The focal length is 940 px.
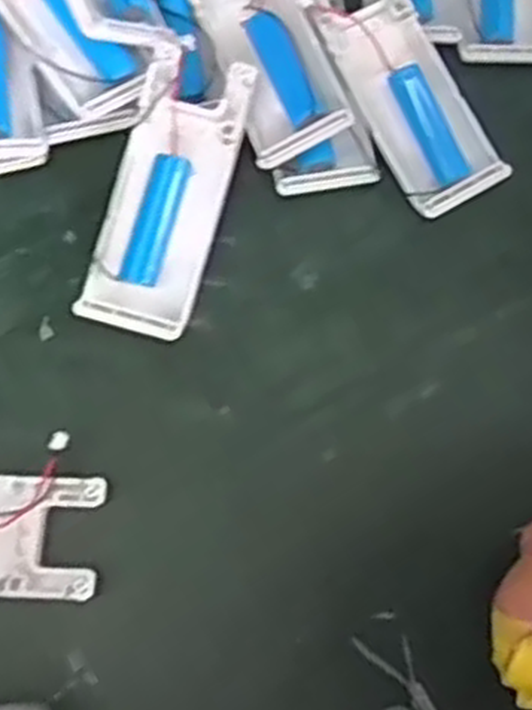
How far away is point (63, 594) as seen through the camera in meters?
0.333

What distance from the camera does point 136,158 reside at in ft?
1.164

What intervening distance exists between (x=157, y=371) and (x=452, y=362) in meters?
0.110

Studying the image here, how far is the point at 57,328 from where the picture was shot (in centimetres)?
36.0

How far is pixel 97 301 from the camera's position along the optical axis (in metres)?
0.354

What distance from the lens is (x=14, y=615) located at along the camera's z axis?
338 millimetres

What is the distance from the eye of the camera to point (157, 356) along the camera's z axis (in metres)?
0.354

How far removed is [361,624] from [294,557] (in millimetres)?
32

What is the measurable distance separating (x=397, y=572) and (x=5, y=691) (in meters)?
0.134

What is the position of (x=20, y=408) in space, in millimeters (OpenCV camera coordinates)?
(-87, 18, 354)

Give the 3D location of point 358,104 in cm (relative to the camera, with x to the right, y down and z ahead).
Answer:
(3.6, -9.8, 35.9)

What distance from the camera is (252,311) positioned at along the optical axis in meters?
0.357

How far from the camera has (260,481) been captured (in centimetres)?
34.9

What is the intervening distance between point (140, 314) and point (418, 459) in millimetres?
114

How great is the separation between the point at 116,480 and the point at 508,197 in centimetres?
18.2

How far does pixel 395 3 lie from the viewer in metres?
0.360

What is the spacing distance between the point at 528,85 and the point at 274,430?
0.172 metres

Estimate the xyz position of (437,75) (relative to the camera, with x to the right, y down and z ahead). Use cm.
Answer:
(6.8, -11.2, 36.3)
